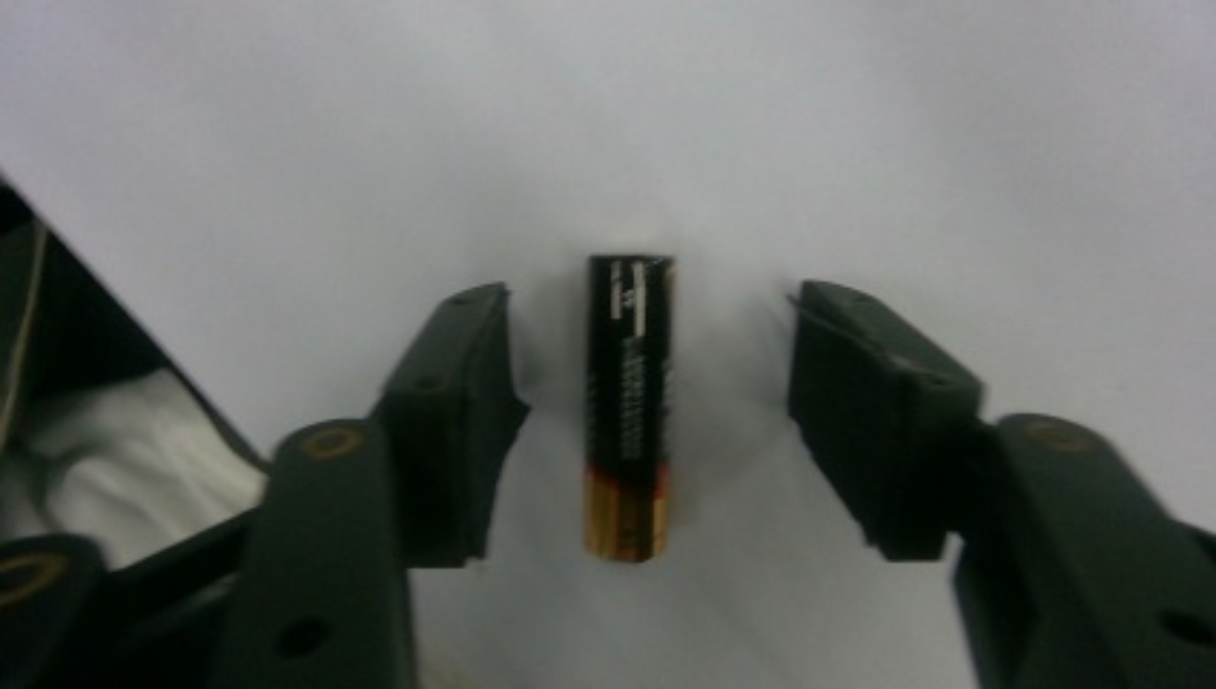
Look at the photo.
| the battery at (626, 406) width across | 0.013 m |
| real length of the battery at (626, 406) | 0.051 m |
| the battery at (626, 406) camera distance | 0.101 m |
